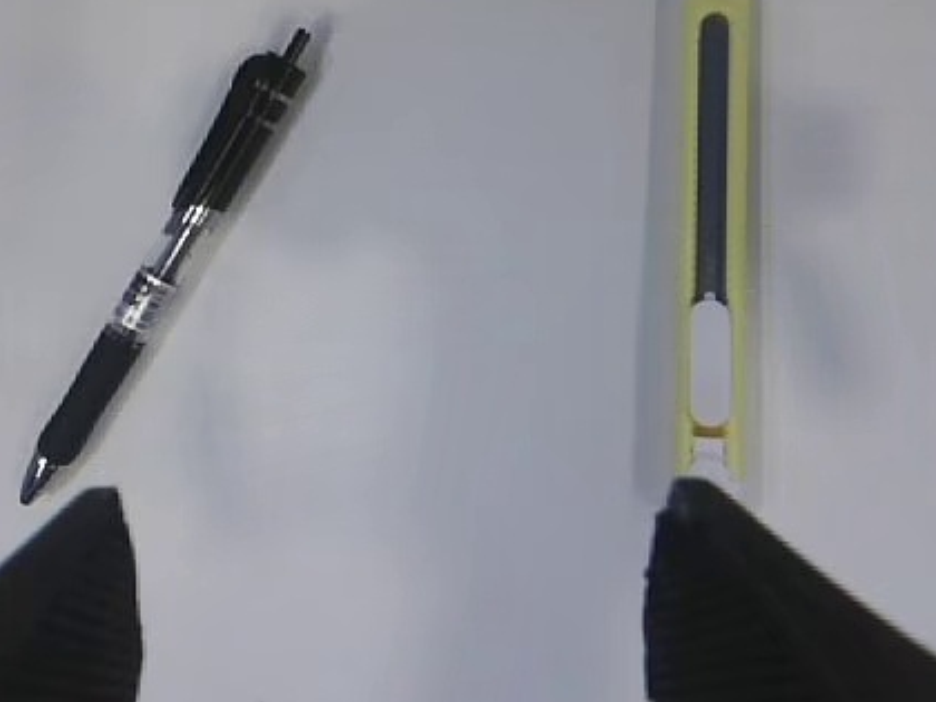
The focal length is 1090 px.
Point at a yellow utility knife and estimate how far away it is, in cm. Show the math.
Position in the image: (718, 10)
Edge pixels: (684, 231), (750, 232)
Apparent size = sqrt((750 - 684)^2 + (232 - 231)^2) = 66 px
True size ≈ 1.5 cm
Depth = focal length * true size / apparent size = 1090 * 1.5 / 66 = 24.8 cm
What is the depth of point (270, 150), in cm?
28.6
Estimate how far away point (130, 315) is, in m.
0.29
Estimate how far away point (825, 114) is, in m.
0.25
